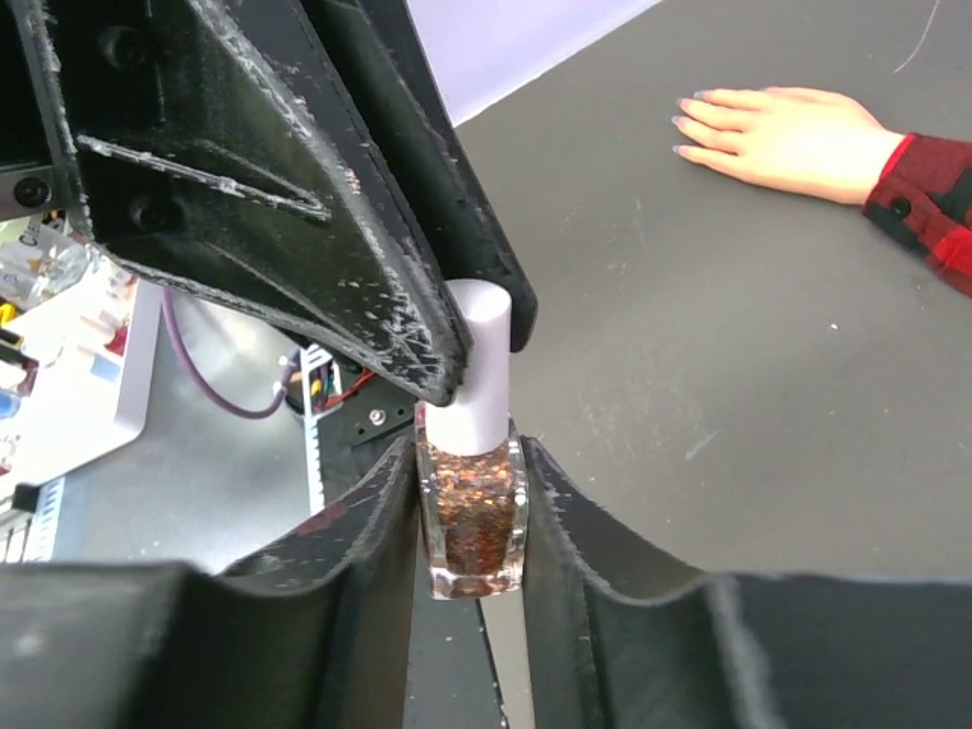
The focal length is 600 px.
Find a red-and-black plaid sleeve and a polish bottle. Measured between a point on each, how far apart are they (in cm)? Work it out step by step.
Red-and-black plaid sleeve: at (919, 204), depth ≈ 35.1 cm
Polish bottle: at (467, 439), depth ≈ 11.5 cm
Offset in the image plane ≈ 28.5 cm
Depth offset = 35.1 - 11.5 = 23.6 cm
Total distance = sqrt(offset in the image plane^2 + depth offset^2) = sqrt(28.5^2 + 23.6^2) = 37.0 cm
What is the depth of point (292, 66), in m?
0.088
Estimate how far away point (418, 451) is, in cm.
12.1
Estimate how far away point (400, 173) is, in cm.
10.2
